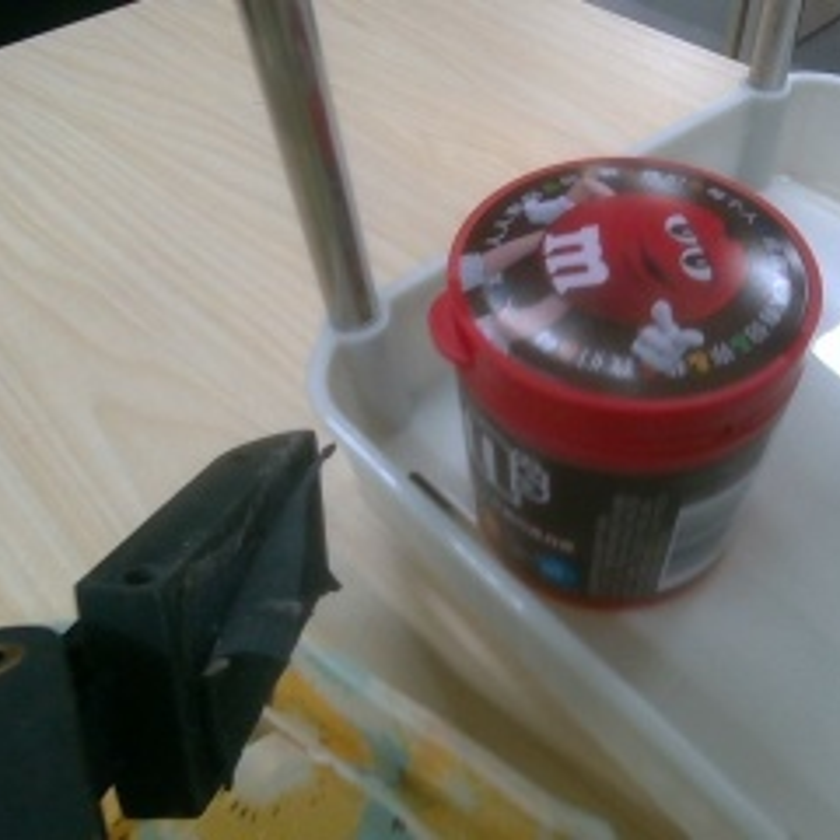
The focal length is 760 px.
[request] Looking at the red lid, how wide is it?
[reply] It measures about 6.2 cm.
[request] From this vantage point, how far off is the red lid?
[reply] It's roughly 12.6 cm from the lens.
